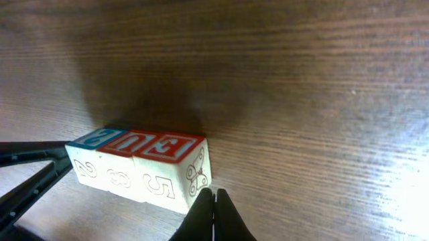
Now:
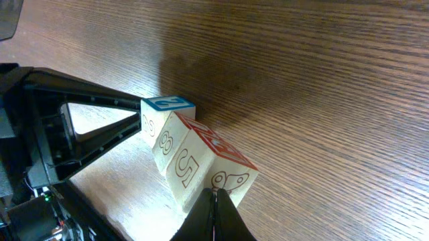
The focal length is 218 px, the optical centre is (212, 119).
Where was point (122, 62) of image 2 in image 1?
[42, 104]
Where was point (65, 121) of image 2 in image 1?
moved
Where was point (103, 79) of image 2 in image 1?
[32, 126]
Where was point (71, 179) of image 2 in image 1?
[40, 235]
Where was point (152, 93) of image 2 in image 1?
[79, 128]
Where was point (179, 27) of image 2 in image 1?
[77, 56]
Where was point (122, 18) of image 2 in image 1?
[25, 60]
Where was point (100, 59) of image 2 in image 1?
[21, 106]
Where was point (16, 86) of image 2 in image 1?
out of view
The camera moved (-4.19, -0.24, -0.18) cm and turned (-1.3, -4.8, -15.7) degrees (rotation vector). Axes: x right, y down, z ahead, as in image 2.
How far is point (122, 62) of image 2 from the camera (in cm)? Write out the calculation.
Same point in image 1: (42, 104)
Lens distortion: small
Corrected for the turn = (42, 104) rotated by (1.3, 4.8, 15.7) degrees = (79, 59)
Disparity in x = 79 - 122 = -43 px
Pixels from centre = 79 - 212 = -133 px
Depth = (focal length * move right - pixels from centre * move ahead) / disparity = (218 * (-4.19) - (-133) * (-0.18)) / (-43) = (-913.42 - 23.94) / (-43) = -937.36 / (-43) = 21.8 cm
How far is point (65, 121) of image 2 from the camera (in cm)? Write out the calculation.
Same point in image 1: it moved, so can't triangulate
Depth by eye: about 13.7 cm
